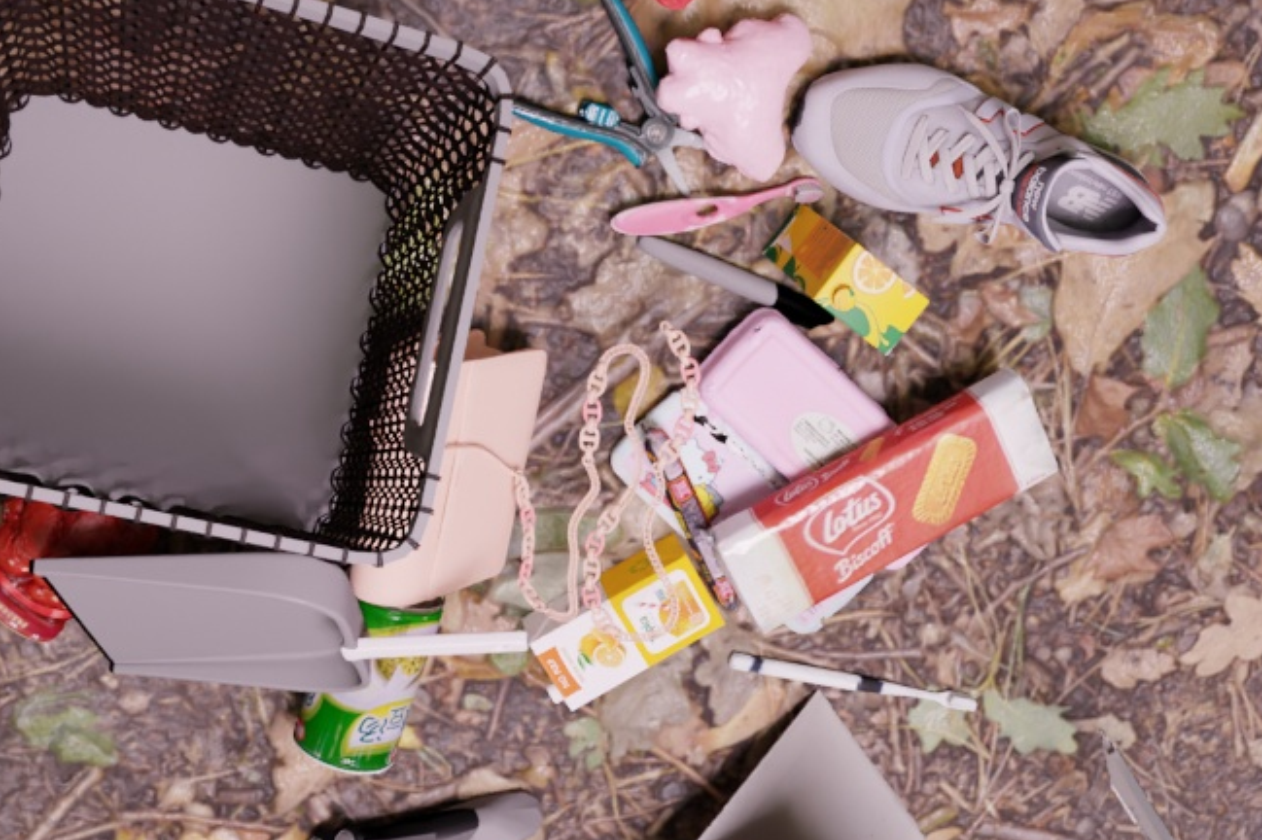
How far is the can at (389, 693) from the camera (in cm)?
112.6
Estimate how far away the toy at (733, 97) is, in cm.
104.5
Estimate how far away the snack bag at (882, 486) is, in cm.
113.7
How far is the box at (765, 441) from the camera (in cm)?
116.0
